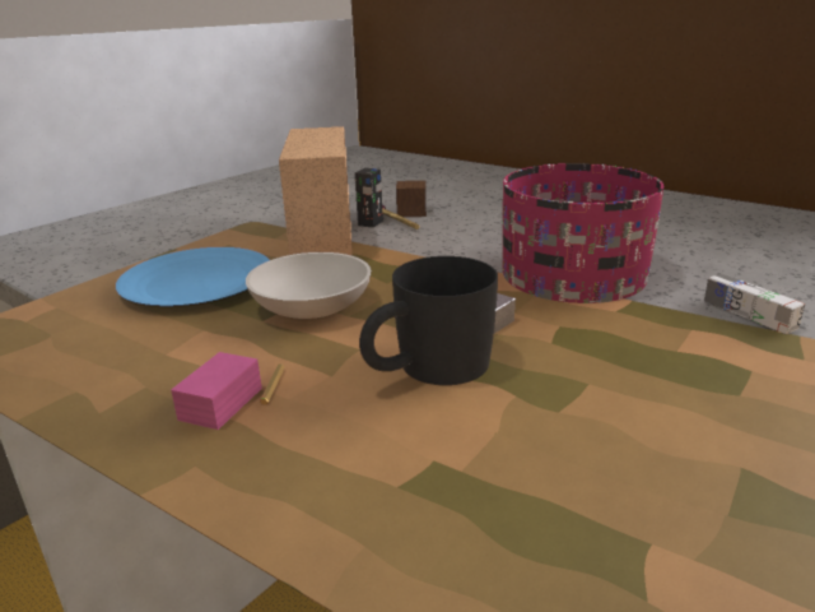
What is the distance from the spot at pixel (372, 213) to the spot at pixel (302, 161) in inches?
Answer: 6.2
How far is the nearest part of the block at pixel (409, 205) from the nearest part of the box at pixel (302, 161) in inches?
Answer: 2.2
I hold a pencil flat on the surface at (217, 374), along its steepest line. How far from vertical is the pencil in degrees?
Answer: 90
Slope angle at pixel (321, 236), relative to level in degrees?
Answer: 90
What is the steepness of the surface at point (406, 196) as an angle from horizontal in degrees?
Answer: 90
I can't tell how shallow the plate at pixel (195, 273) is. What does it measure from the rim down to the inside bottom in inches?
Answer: 0.3
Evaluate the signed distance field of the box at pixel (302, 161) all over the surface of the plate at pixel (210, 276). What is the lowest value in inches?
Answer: 0.8
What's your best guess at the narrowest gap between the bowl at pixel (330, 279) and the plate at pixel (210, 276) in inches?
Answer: 0.5
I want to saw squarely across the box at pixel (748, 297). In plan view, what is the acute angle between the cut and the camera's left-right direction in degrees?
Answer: 29
